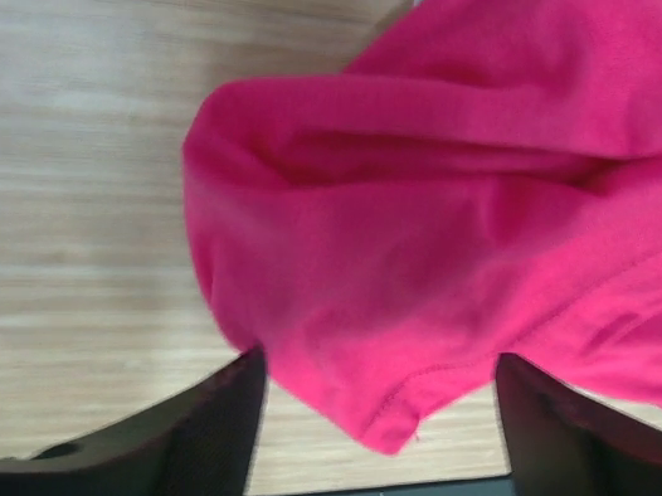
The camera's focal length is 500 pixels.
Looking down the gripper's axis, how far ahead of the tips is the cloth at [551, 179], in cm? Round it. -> Approximately 2 centimetres.
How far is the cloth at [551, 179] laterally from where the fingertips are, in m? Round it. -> Around 0.04 metres to the right.
